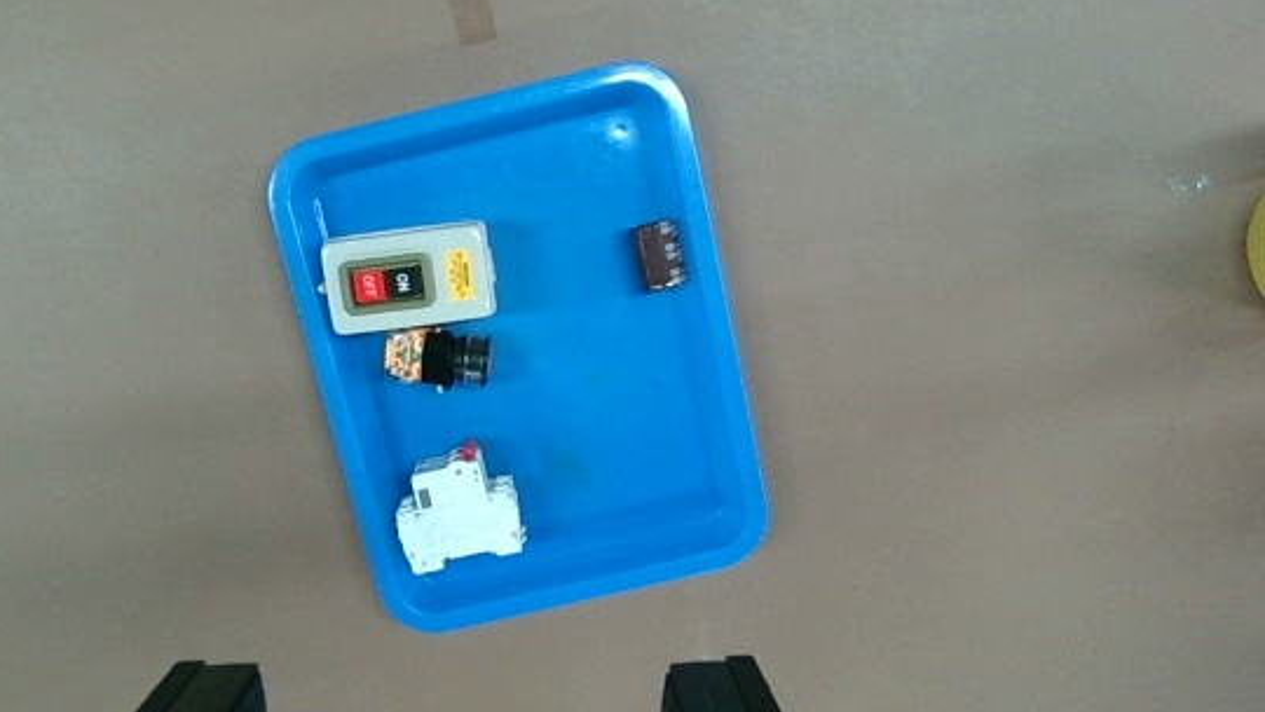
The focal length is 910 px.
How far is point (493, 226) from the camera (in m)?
0.59
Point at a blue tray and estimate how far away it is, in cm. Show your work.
Location: (612, 408)
Opposite edges: (464, 101), (583, 597)
Apparent size = sqrt((583 - 464)**2 + (597 - 101)**2) = 510 px
Actual size ~ 33.0 cm
Distance = focal length * actual size / apparent size = 910 * 33.0 / 510 = 58.9 cm
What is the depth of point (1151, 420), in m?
0.62
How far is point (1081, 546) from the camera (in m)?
0.64
